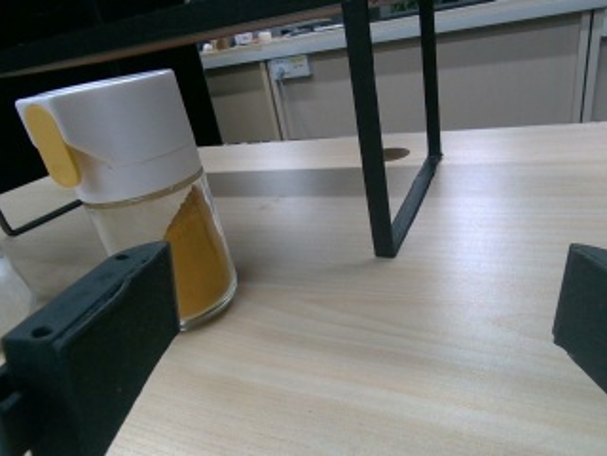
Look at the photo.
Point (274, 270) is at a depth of twenty-three centimetres.
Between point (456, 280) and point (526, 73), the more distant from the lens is point (526, 73).
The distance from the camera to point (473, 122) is one hundred thirty-one centimetres.
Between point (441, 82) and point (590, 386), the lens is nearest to point (590, 386).
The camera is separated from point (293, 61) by one hundred forty-five centimetres.
